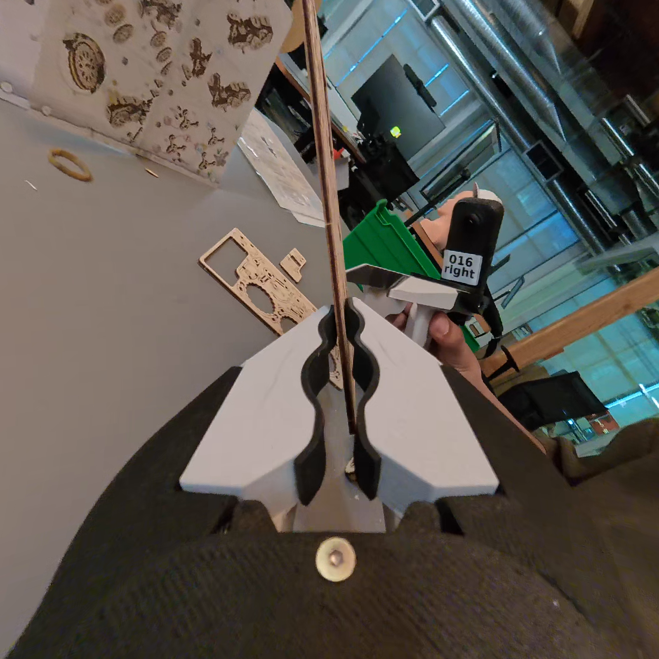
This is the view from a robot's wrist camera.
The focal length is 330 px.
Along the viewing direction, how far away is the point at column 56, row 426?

13.0cm

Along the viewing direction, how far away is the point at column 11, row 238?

15.8cm

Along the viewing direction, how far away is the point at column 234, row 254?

30.3cm

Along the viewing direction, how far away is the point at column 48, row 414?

13.0cm

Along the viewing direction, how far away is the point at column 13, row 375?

13.0cm

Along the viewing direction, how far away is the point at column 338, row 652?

4.1cm

